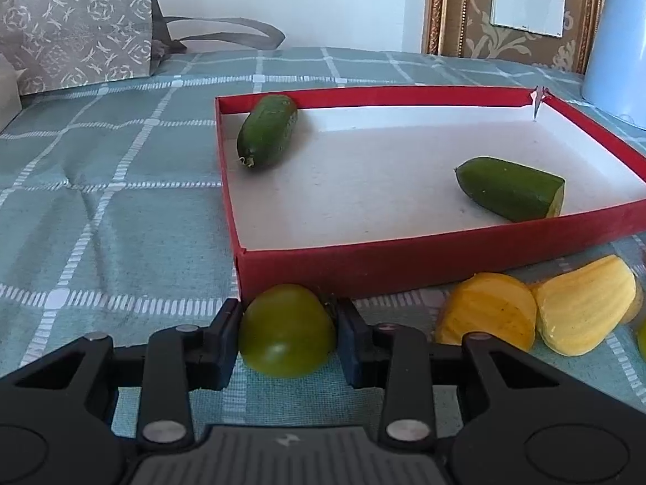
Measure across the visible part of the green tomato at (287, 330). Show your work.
Real size ≈ 3.2 cm
Edges: (287, 284), (287, 378)
Size in pixels = 378 − 284 = 94 px
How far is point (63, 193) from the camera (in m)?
0.253
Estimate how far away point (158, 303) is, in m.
0.178
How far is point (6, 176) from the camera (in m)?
0.275
